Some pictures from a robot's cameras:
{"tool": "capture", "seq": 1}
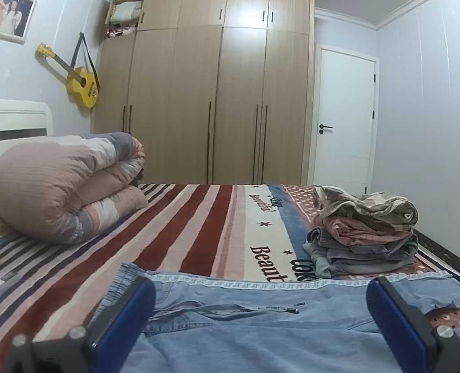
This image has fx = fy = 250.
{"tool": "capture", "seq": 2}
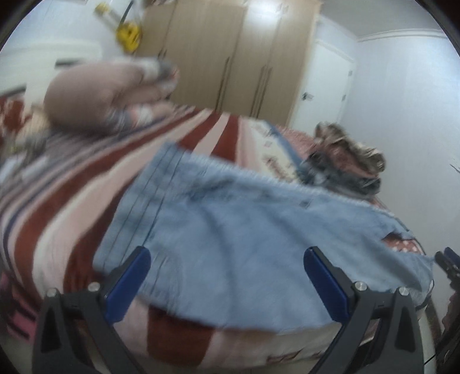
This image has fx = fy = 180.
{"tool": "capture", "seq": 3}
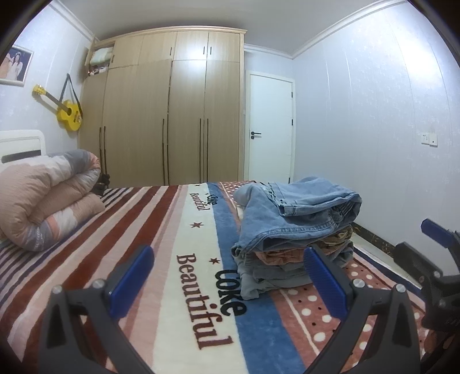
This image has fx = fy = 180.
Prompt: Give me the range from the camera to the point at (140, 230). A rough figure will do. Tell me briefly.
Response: Looks like 0.6 m.

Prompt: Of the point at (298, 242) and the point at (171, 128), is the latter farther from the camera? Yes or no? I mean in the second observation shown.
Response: Yes

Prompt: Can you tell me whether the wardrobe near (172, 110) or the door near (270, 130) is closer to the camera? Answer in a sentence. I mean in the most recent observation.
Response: The wardrobe is in front.

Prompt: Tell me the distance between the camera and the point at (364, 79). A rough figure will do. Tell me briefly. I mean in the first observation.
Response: Close to 2.5 m.

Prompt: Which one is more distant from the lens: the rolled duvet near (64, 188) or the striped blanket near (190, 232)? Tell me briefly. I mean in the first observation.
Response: the striped blanket

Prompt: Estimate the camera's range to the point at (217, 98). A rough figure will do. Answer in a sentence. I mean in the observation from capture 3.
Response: I'd say 1.8 m.

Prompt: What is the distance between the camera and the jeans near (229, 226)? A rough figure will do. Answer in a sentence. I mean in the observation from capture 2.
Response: I'd say 0.2 m.

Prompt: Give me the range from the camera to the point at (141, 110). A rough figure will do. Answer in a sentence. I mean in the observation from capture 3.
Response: It's about 1.7 m away.

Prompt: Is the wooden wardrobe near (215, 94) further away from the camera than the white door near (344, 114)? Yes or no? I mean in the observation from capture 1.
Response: No

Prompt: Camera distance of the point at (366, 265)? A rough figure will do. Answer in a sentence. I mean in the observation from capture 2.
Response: It's 0.2 m away.

